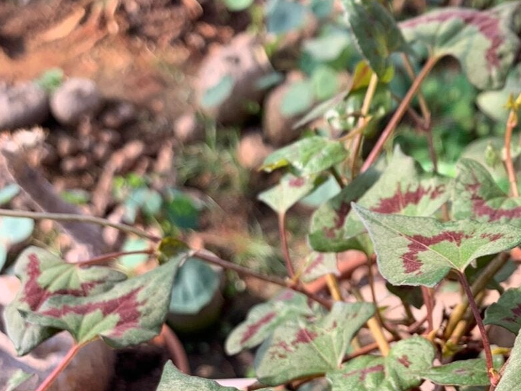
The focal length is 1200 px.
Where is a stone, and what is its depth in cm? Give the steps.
Location: (231, 79)
Opposite edges: (214, 118), (251, 36)
Apparent size = √((251 − 214)² + (118 − 36)²) = 90 px
Actual size ≈ 9.1 cm
Distance from the camera = focal length × actual size ÷ apparent size = 1200 × 9.1 ÷ 90 = 121.3 cm
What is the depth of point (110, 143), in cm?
120.4
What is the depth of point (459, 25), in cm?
51.5
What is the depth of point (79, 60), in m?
1.366
